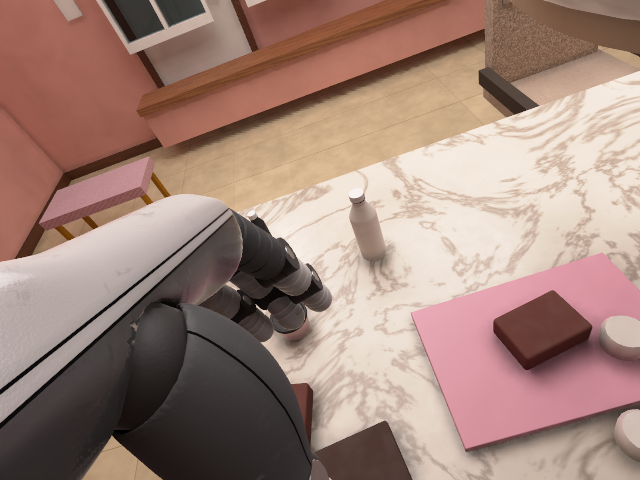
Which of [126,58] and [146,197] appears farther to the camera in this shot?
[126,58]

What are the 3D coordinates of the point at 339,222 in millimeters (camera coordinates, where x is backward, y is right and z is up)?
(-1220, 60, 54)

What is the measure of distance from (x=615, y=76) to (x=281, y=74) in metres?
2.300

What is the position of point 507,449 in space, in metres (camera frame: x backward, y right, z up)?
(-0.692, 0.329, -0.367)

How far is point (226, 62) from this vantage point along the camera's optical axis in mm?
3363

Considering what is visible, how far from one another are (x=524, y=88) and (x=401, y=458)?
1835 millimetres

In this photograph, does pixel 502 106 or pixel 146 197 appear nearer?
pixel 502 106

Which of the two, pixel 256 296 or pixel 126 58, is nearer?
pixel 256 296

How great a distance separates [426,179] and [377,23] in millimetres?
2349

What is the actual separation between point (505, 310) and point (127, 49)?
11.022ft

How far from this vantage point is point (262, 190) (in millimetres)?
2863

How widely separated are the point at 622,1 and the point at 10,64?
4.244m

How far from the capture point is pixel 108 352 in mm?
82

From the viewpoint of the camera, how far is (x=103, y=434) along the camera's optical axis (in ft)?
0.268

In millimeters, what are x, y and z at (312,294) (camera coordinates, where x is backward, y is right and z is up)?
(-258, -5, -36)

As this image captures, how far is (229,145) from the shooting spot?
11.463 ft

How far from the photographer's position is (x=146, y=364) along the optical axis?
0.091 meters

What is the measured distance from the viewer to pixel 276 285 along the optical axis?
23.7 centimetres

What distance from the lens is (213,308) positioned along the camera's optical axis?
0.250m

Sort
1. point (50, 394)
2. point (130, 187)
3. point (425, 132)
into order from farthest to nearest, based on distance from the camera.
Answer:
1. point (425, 132)
2. point (130, 187)
3. point (50, 394)

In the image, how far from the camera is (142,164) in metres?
2.768

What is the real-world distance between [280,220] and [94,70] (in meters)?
3.061

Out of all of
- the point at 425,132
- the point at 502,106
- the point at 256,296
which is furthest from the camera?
the point at 425,132
